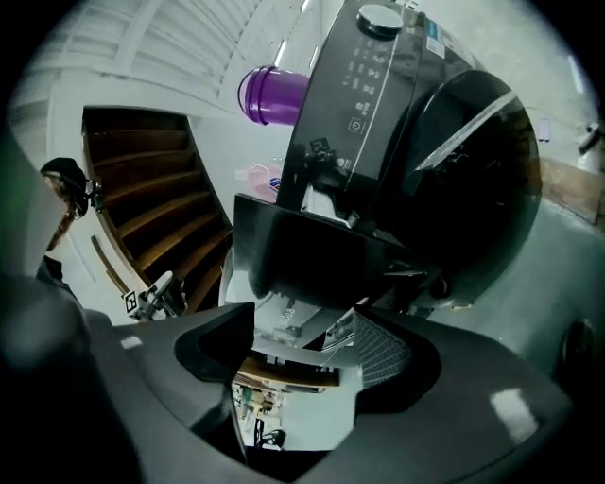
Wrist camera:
(1) Please tell me the depth of the spot at pixel (219,270) as seen from the camera. [cm]
Solution: ~148 centimeters
(2) At what distance from the camera does the spot at pixel (221,143) appear? [cm]
Solution: ~136 centimeters
(3) Between the spot at pixel (190,298) and the spot at pixel (262,143), what's closest to the camera?
Solution: the spot at pixel (190,298)
(4) how far is it the spot at pixel (262,143) to the spot at pixel (221,143)
[cm]
Solution: ~50 centimeters
(5) Has the spot at pixel (194,142) got more than 60 centimeters of space between it and the camera?
Solution: yes
(6) How far is the spot at pixel (190,166) from the spot at pixel (190,298)? [cm]
Solution: ~147 centimeters
